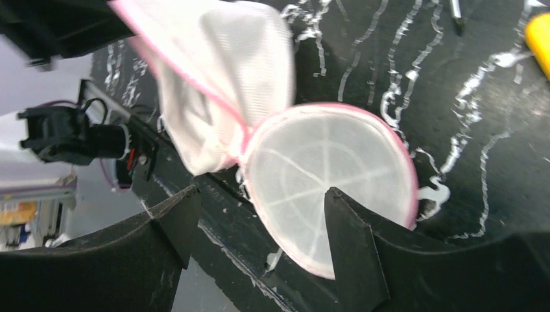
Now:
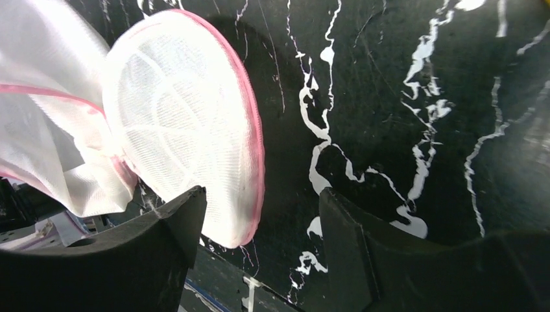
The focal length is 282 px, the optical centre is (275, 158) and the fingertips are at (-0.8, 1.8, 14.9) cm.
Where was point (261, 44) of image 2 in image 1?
[367, 61]
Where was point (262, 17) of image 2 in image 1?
[374, 45]
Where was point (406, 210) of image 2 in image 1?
[437, 179]
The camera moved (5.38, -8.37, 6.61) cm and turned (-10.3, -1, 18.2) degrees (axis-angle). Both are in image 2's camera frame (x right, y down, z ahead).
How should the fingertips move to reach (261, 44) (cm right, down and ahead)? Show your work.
Match in image 1: (367, 61)
Lens distortion: small
Without the rotation = (367, 61) rotated by (10.3, 1, -18.2) degrees = (334, -28)
Disparity in x = 334 − 261 = 73 px
Pixels from centre = 334 − 275 = 59 px
Depth = (focal length × move right − pixels from centre × move ahead) / disparity = (282 × 5.38 − 59 × 6.61) / 73 = (1517.16 − 389.99) / 73 = 1127.17 / 73 = 15.4 cm
Right of the camera = (x − centre x) × depth / focal length = (261 − 275) × 15.4 / 282 = -0.8 cm
Down from the camera = (y − centre y) × depth / focal length = (44 − 158) × 15.4 / 282 = -6.2 cm
From the fingertips = (right, down, depth) − fingertips = (-0.8, -6.2, 15.4) − (-0.8, 1.8, 14.9) = (0.0, -8.0, 0.5) cm
Between the fingers? no
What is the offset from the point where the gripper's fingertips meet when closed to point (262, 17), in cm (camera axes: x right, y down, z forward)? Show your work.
Match in image 1: (374, 45)
Lens distortion: small
Without the rotation = (374, 45) rotated by (10.3, 1, -18.2) degrees = (337, -50)
Disparity in x = 337 − 262 = 75 px
Pixels from centre = 337 − 275 = 62 px
Depth = (focal length × move right − pixels from centre × move ahead) / disparity = (282 × 5.38 − 62 × 6.61) / 75 = (1517.16 − 409.82) / 75 = 1107.34 / 75 = 14.8 cm
Right of the camera = (x − centre x) × depth / focal length = (262 − 275) × 14.8 / 282 = -0.7 cm
Down from the camera = (y − centre y) × depth / focal length = (17 − 158) × 14.8 / 282 = -7.4 cm
From the fingertips = (right, down, depth) − fingertips = (-0.7, -7.4, 14.8) − (-0.8, 1.8, 14.9) = (0.1, -9.2, -0.1) cm
Between the fingers? no
